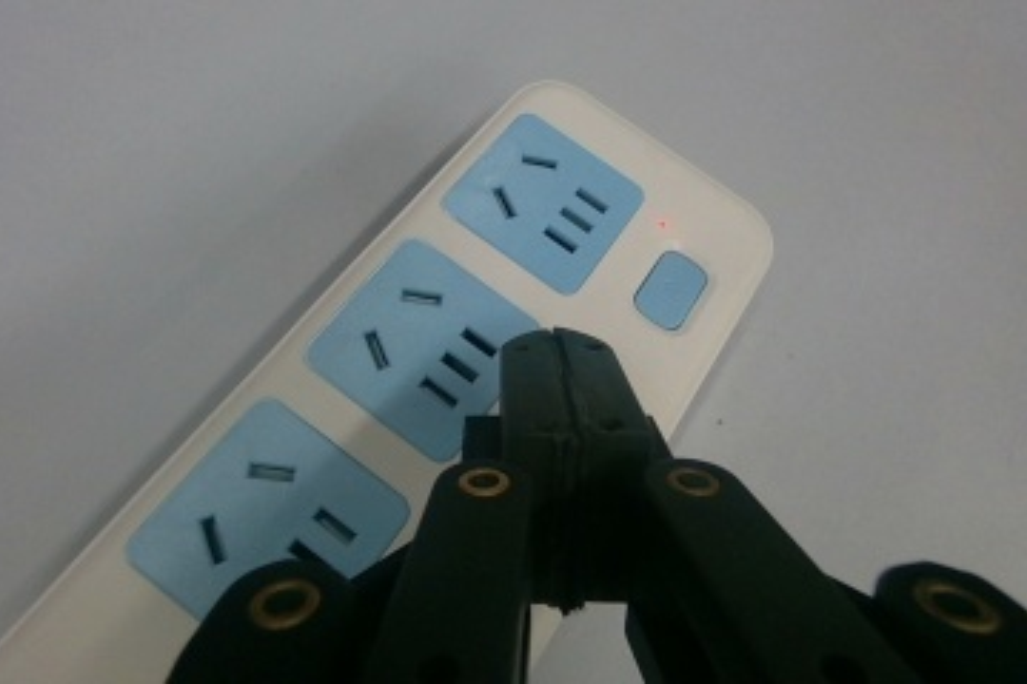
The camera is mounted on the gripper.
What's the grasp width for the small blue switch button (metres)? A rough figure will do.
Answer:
0.01m
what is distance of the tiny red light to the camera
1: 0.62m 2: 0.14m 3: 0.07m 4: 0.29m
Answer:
2: 0.14m
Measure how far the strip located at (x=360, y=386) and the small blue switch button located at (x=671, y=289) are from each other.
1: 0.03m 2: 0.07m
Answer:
2: 0.07m
